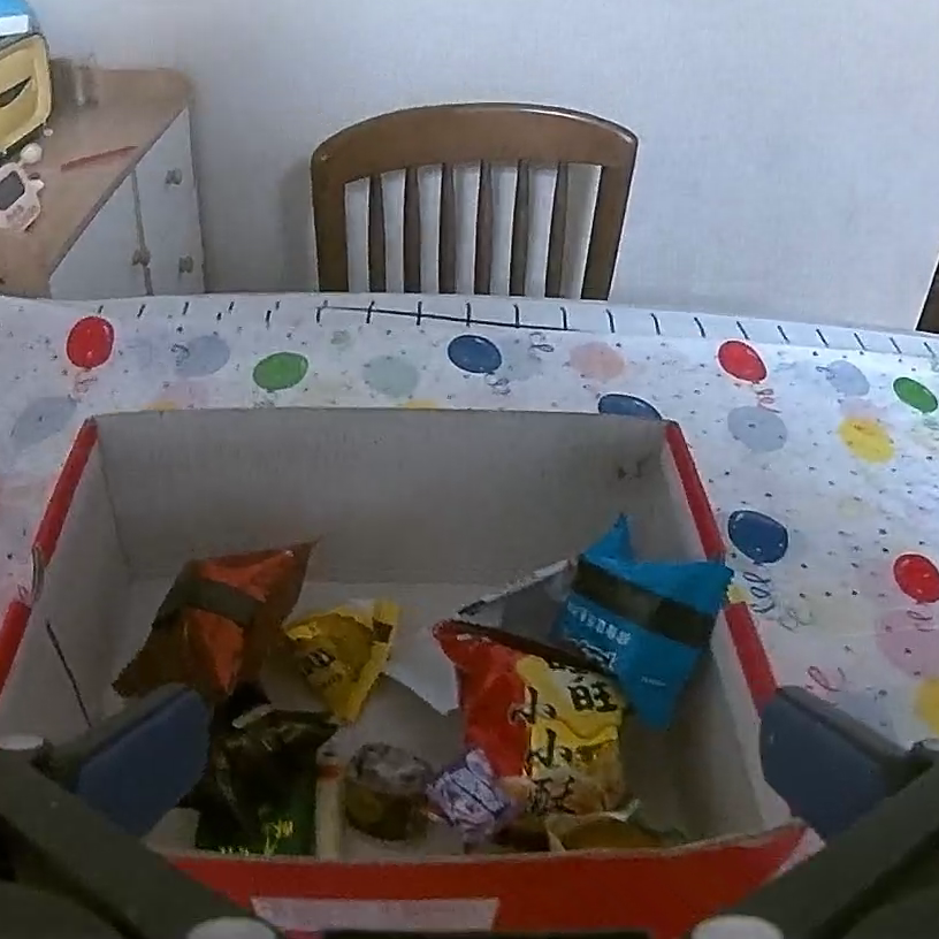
Coming at the small packet at (343, 647) from the same side as the blue packet at (643, 621): is that the right or left in the camera image?
right

Would cropping away the right half of this picture keep the blue packet at (643, 621) in view?
no

